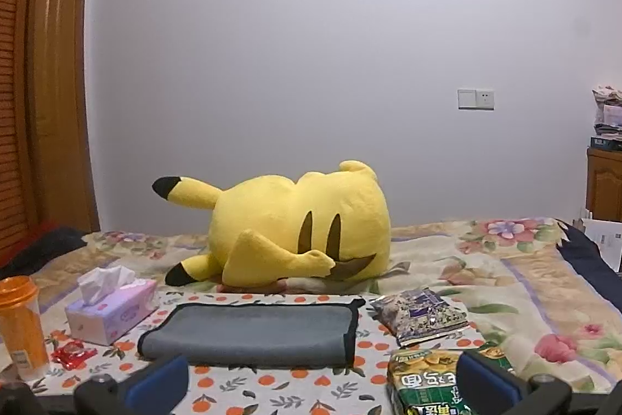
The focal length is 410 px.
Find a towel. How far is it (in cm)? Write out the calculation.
Location: (252, 335)
Endpoints: (138, 339), (357, 333)
Size in pixels = √((357 − 138)² + (339 − 333)²) = 219 px
True size ≈ 31.0 cm
Distance from the camera = focal length × true size / size in pixels = 410 × 31.0 / 219 = 58.0 cm
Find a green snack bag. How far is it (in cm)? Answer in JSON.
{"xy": [430, 399], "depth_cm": 36.9}
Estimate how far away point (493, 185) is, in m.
1.75
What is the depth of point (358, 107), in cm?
172.8
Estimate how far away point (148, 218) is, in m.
2.01
